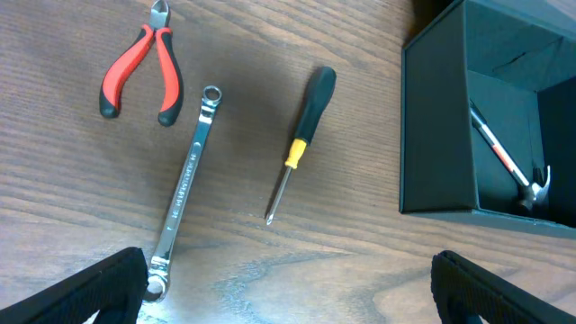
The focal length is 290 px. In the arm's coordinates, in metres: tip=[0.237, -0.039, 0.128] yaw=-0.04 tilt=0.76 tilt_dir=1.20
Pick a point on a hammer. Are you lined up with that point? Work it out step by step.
Hammer: at (533, 194)
Spot straight below the gripper: (234, 249)
Gap right in the image ≈ 0.312 m
Gap up in the image ≈ 0.058 m
Image right, in the arm's axes = (cos(yaw), sin(yaw)) = (cos(-0.04), sin(-0.04)) = (0.999, -0.040)
Image up, in the arm's axes = (-sin(yaw), cos(yaw)) = (0.040, 0.999)
Move = gap right × image right + gap up × image up = 0.312 × (0.999, -0.040) + 0.058 × (0.040, 0.999) = (0.314, 0.045) m
Target = tip + move = (0.237, -0.039) + (0.314, 0.045) = (0.551, 0.006) m
Distance to move = √(0.314² + 0.045²) = 0.317 m
Lined up (within 0.02 m)? 0.317 ≥ 0.02, so no
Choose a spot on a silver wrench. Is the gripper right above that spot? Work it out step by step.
Silver wrench: at (158, 269)
Spot straight below the gripper: (234, 249)
Gap right in the image ≈ -0.053 m
Gap up in the image ≈ -0.013 m
Image right, in the arm's axes = (cos(yaw), sin(yaw)) = (cos(-0.04), sin(-0.04)) = (0.999, -0.040)
Image up, in the arm's axes = (-sin(yaw), cos(yaw)) = (0.040, 0.999)
Move = gap right × image right + gap up × image up = -0.053 × (0.999, -0.040) + (-0.013) × (0.040, 0.999) = (-0.053, -0.011) m
Target = tip + move = (0.237, -0.039) + (-0.053, -0.011) = (0.184, -0.050) m
Distance to move = √((-0.053)² + (-0.011)²) = 0.054 m
Lined up (within 0.02 m)? 0.054 ≥ 0.02, so no
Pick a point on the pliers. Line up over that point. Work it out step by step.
Pliers: at (122, 67)
Spot straight below the gripper: (234, 249)
Gap right in the image ≈ -0.094 m
Gap up in the image ≈ 0.132 m
Image right, in the arm's axes = (cos(yaw), sin(yaw)) = (cos(-0.04), sin(-0.04)) = (0.999, -0.040)
Image up, in the arm's axes = (-sin(yaw), cos(yaw)) = (0.040, 0.999)
Move = gap right × image right + gap up × image up = -0.094 × (0.999, -0.040) + 0.132 × (0.040, 0.999) = (-0.089, 0.136) m
Target = tip + move = (0.237, -0.039) + (-0.089, 0.136) = (0.148, 0.097) m
Distance to move = √((-0.089)² + 0.136²) = 0.163 m
Lined up before moving (within 0.02 m)? 0.163 ≥ 0.02, so no
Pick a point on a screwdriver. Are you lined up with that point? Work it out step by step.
Screwdriver: at (322, 79)
Spot straight below the gripper: (234, 249)
Gap right in the image ≈ 0.065 m
Gap up in the image ≈ 0.146 m
Image right, in the arm's axes = (cos(yaw), sin(yaw)) = (cos(-0.04), sin(-0.04)) = (0.999, -0.040)
Image up, in the arm's axes = (-sin(yaw), cos(yaw)) = (0.040, 0.999)
Move = gap right × image right + gap up × image up = 0.065 × (0.999, -0.040) + 0.146 × (0.040, 0.999) = (0.071, 0.143) m
Target = tip + move = (0.237, -0.039) + (0.071, 0.143) = (0.308, 0.104) m
Distance to move = √(0.071² + 0.143²) = 0.160 m
Lined up (within 0.02 m)? 0.160 ≥ 0.02, so no
